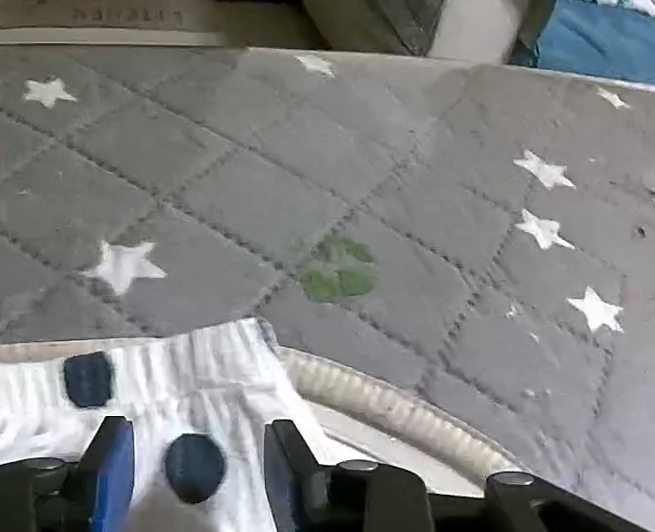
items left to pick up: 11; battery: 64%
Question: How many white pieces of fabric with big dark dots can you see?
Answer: I can see one white piece of fabric with big dark dots.

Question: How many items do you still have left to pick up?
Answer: I still have 11 items left to pick up.

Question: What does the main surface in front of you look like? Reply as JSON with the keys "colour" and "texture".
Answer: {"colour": "grey", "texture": "quilted"}

Question: Tell me the distance from the viewpoint to the point at x=8, y=423. Say it as you would aloud.
Answer: one hundred seventy millimetres

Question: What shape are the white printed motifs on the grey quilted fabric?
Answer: The white motifs are star-shaped.

Question: What is the true 3D distance from the spot at x=90, y=1 to the point at x=442, y=108? Say it as you would aloud.
Answer: one thousand seven hundred sixty-seven millimetres

Question: Tell me the distance between the camera and the spot at x=626, y=47. Say it as you would aloud.
Answer: one thousand four hundred ninety-nine millimetres

